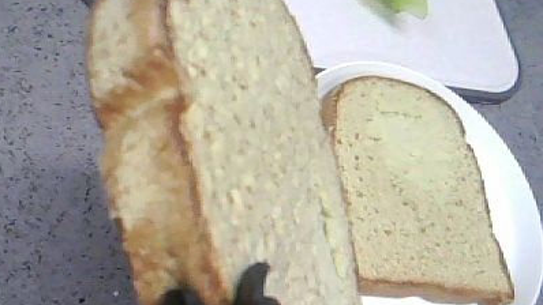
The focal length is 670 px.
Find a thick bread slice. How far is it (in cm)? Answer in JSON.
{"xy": [424, 241], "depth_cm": 36.5}
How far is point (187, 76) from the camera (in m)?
0.120
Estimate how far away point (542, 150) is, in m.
0.488
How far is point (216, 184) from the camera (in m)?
0.121
